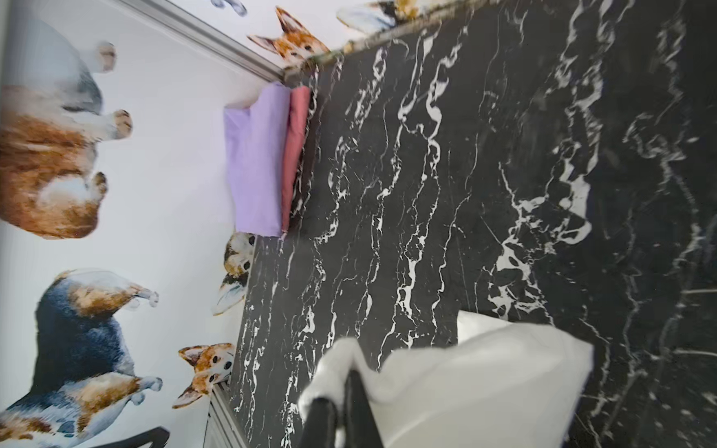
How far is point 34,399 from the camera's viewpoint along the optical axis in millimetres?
443

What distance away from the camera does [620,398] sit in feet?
0.658

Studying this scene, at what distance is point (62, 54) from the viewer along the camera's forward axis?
39.1 cm

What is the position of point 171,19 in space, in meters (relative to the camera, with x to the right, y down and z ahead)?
(-0.327, -0.332, 0.461)

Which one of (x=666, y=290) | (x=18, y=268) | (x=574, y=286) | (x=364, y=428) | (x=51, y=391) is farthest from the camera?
(x=51, y=391)

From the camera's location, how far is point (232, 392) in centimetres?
60.3

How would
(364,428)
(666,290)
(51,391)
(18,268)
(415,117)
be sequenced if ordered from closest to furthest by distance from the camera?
(364,428) < (666,290) < (415,117) < (18,268) < (51,391)

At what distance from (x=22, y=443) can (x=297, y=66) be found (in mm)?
825

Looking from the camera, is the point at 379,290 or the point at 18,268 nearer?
the point at 379,290

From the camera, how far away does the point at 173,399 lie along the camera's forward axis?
1.988 feet

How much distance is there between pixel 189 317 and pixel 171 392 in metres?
0.172

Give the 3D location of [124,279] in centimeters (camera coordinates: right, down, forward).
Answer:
(-45.5, 10.0, 50.0)

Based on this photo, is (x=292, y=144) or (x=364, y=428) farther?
(x=292, y=144)

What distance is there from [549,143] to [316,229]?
1.053ft

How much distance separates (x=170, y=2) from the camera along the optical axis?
0.452m

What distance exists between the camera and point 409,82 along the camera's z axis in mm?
357

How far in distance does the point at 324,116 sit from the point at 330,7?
142 mm

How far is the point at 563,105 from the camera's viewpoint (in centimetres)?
24.4

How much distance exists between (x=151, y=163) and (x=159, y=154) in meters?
0.021

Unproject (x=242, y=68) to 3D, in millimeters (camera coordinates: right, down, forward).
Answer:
(-247, -306, 567)

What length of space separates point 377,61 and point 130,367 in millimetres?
718

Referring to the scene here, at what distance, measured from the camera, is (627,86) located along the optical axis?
21.8 cm

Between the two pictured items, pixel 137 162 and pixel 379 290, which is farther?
pixel 137 162
